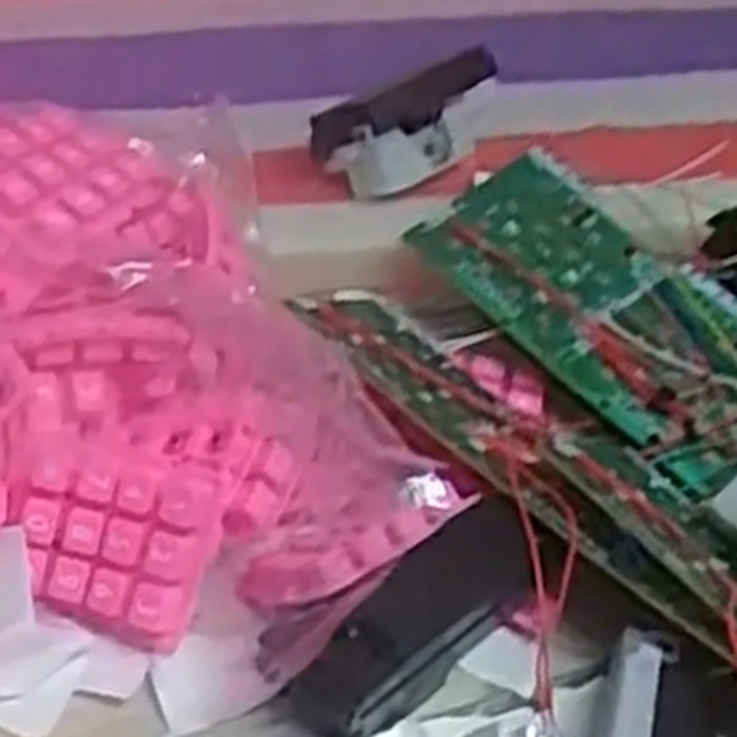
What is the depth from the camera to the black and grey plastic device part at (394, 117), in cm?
54.6
